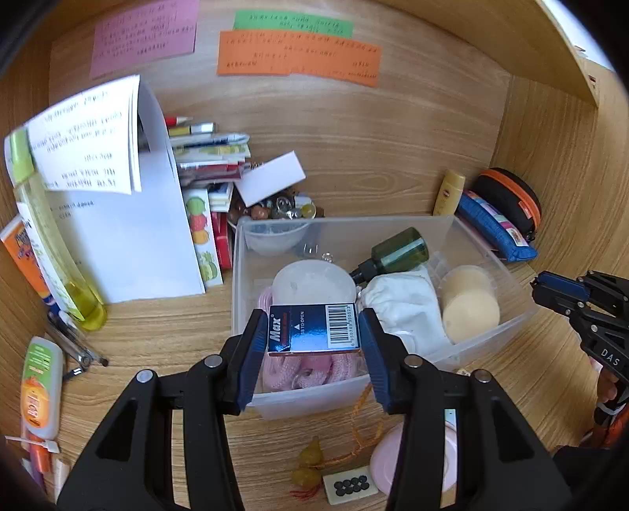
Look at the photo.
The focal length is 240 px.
The range from the camera to the small blue box at 313,329 is 4.4 inches.
Comparing pixel 202,244 with pixel 271,320, the nearer to the camera is pixel 271,320.
The camera sees pixel 402,379 at a depth of 2.6 inches.
Pixel 185,124 is at a depth of 8.1 inches.
The Euclidean distance from the small blue box at 313,329 to pixel 271,320 measures 0.9 inches.
